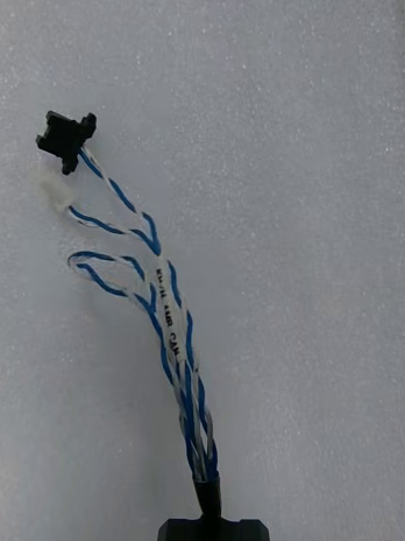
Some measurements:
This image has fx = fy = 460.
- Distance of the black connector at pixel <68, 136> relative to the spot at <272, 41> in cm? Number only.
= 5.5
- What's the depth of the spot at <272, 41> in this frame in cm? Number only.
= 11.7
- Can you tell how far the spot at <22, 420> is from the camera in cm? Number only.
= 12.7
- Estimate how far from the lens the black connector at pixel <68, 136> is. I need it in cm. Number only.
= 11.6
